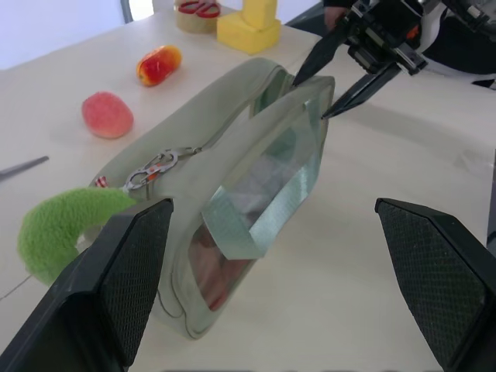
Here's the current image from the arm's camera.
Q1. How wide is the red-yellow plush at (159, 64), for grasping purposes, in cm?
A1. roughly 4.7 centimetres

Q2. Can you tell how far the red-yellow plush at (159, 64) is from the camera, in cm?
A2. Maybe 52.0 centimetres.

